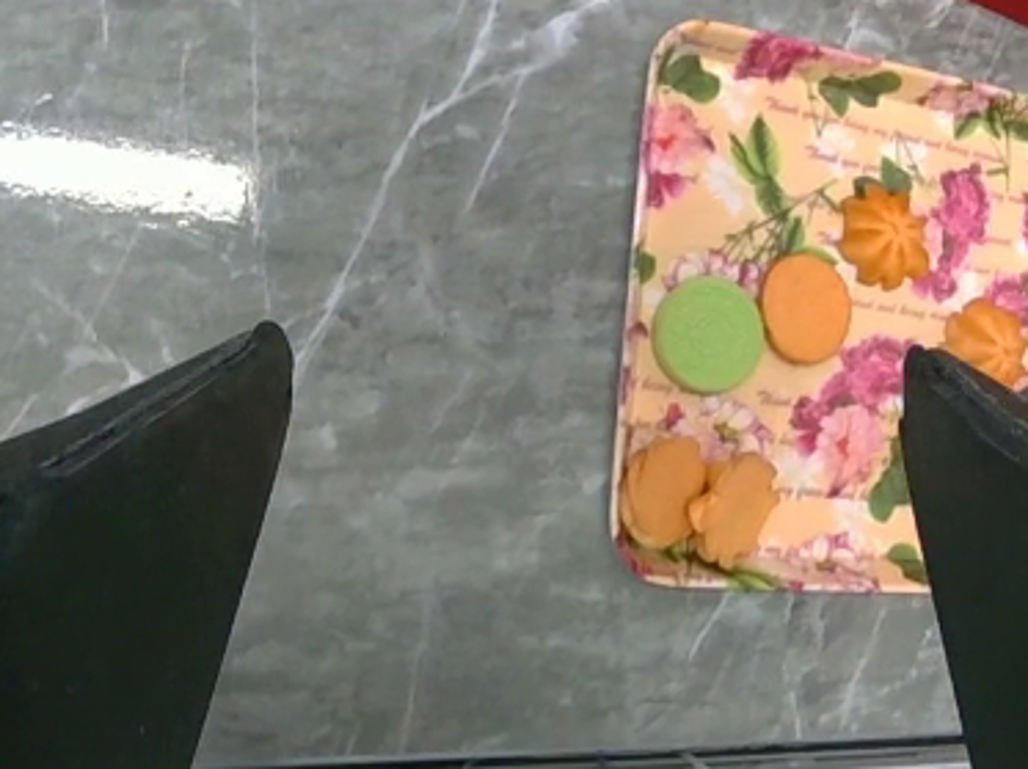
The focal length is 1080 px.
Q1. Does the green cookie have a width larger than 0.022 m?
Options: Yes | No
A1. Yes

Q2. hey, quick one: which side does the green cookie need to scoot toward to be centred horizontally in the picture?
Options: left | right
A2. left

